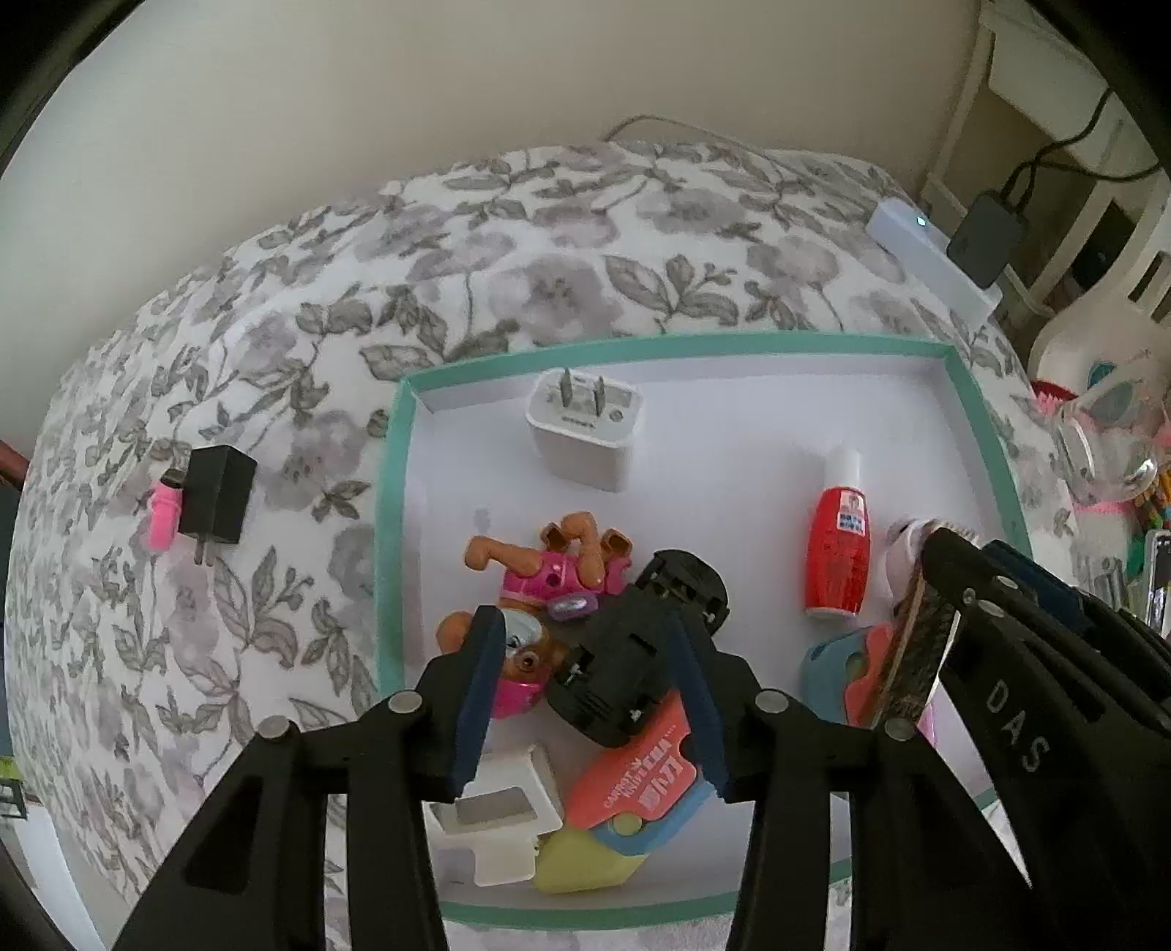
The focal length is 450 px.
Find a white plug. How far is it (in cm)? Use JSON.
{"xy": [583, 418], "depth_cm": 15.7}
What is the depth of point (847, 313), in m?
0.221
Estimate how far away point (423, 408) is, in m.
0.203
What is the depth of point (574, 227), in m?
0.255
